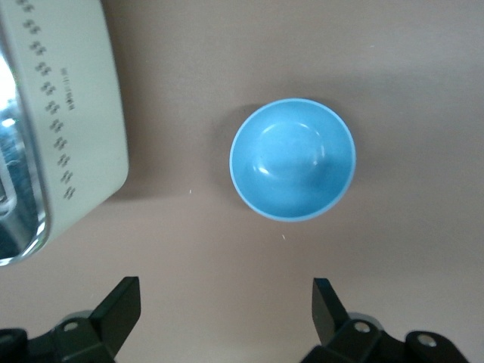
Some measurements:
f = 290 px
How far from the tips of my gripper is the blue bowl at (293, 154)? No need to be exact. Don't use digits. twenty-two centimetres
